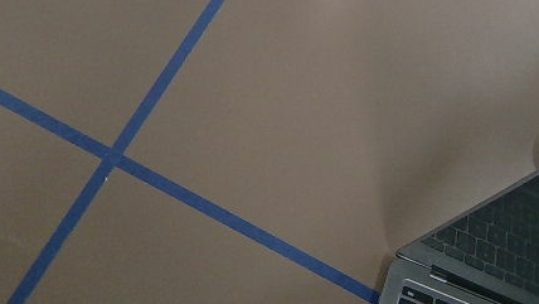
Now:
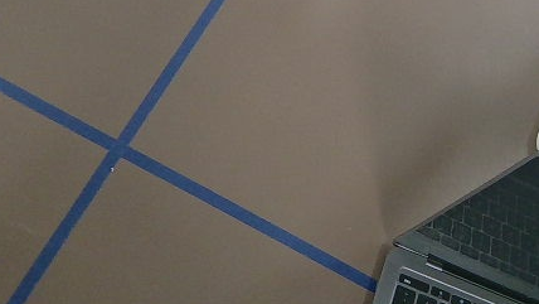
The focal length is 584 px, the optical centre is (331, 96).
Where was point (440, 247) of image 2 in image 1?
[444, 258]
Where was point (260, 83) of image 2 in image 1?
[258, 90]
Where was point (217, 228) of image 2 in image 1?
[214, 240]
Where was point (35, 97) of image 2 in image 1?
[26, 104]
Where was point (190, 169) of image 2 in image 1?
[187, 179]
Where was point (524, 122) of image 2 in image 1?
[529, 129]
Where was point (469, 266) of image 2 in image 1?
[474, 278]
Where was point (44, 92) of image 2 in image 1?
[36, 99]
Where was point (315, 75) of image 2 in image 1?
[315, 80]
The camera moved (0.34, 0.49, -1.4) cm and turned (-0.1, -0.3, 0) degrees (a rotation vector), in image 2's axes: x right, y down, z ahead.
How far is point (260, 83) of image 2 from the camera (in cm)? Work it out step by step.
Same point in image 1: (258, 90)
Lens distortion: small
With the camera's turn undone = (258, 90) rotated by (0.1, 0.3, 0) degrees = (261, 89)
Shift in y = 89 - 83 = 6 px, too small to triangulate
Depth ≈ 50.3 cm
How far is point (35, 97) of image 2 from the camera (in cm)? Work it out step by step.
Same point in image 1: (26, 104)
Lens distortion: small
With the camera's turn undone = (26, 104) rotated by (0.1, 0.3, 0) degrees = (30, 103)
Shift in y = 103 - 97 = 6 px, too small to triangulate
Depth ≈ 45.3 cm
